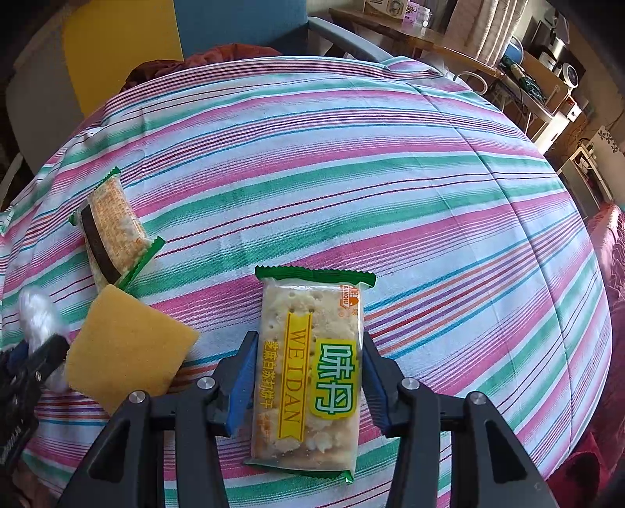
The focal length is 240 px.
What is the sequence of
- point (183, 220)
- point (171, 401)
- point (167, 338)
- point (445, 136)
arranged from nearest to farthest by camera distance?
point (171, 401)
point (167, 338)
point (183, 220)
point (445, 136)

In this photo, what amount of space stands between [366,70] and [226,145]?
26.7 centimetres

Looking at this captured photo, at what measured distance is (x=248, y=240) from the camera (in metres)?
0.142

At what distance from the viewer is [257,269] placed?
121mm

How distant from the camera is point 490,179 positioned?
0.180 m

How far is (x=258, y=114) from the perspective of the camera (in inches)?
7.27

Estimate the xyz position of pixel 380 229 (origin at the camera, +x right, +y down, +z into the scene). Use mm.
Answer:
(47, -28, 149)

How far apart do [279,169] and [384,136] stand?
10.5 centimetres

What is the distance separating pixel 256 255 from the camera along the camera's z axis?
0.139m

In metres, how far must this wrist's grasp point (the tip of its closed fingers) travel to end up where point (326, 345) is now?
0.028

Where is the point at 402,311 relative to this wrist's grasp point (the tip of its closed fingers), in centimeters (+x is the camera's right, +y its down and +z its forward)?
(5.4, -1.4, 0.2)

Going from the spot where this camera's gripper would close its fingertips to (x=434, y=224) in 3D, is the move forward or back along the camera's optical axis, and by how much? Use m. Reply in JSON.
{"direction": "forward", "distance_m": 0.024}

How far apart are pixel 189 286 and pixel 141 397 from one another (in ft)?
0.256

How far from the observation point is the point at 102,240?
0.365 feet

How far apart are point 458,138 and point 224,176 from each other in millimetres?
247

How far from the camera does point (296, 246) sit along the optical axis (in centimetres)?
14.2

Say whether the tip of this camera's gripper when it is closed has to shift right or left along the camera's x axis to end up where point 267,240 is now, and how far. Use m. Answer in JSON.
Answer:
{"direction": "left", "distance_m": 0.025}

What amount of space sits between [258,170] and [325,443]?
0.565 ft

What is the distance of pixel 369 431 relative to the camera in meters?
0.106

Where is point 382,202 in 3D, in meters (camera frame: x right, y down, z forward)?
(0.052, -0.049, 0.156)

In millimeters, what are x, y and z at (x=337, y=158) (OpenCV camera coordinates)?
(23, -88, 169)

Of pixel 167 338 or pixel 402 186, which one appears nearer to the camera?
pixel 167 338

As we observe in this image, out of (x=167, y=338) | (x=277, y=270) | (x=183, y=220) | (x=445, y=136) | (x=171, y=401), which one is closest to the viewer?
(x=171, y=401)

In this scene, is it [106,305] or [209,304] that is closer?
[106,305]

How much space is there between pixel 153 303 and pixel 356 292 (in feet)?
0.388

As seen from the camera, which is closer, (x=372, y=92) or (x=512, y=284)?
(x=512, y=284)

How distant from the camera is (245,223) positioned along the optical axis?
0.146m
